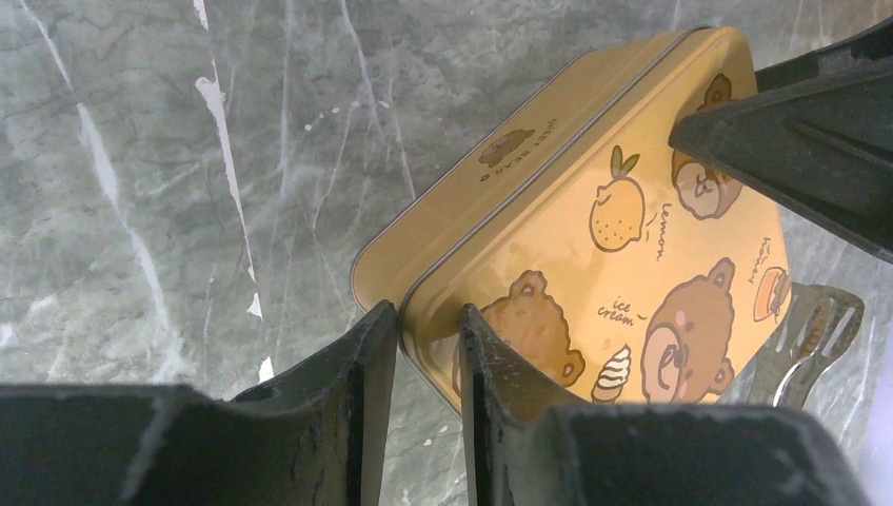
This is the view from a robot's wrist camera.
Q1. How much more must the gripper move forward for its fingers to be level with the tin at <590, 211>? [mm]
A1. 35

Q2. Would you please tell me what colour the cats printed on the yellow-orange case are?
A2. The animals printed on the case are actually brown bears, not cats.

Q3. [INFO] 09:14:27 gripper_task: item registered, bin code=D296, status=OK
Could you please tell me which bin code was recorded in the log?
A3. The recorded bin code is D296.

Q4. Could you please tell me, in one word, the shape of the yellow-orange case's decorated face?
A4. Rectangular

Q5. From the wrist camera, does the tin at <590, 211> show up left or right of the gripper?
A5. right

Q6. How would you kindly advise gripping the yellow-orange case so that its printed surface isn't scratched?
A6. Gently, by its edges.

